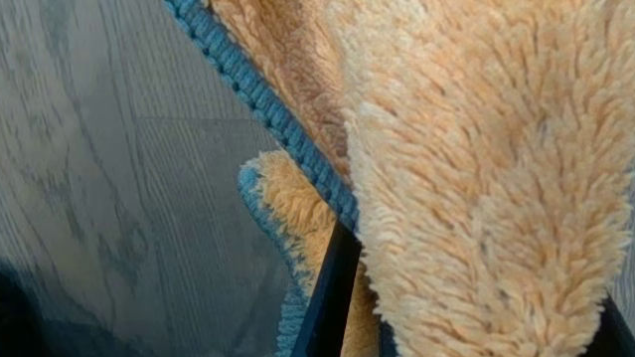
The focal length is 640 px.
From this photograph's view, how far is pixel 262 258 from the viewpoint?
0.49 m

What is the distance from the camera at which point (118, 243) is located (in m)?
0.50

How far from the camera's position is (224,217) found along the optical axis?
1.563 ft

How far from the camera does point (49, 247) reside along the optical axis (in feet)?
1.66

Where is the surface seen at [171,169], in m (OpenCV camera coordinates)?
(-0.102, -0.006, 0.466)

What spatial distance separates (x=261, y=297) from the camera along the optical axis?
0.50 meters

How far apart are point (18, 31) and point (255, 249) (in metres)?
0.21

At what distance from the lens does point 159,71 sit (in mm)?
438

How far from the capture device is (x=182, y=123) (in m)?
0.45

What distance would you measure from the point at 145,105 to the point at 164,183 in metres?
0.06

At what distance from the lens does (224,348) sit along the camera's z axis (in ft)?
1.73

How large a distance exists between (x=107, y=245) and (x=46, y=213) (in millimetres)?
48

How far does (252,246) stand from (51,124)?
0.524ft

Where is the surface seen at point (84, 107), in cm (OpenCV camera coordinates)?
(-15.5, -4.7, 45.5)

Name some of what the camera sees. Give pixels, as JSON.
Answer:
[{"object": "cloth", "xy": [491, 140]}]

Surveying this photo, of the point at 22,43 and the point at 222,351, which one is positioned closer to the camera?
the point at 22,43
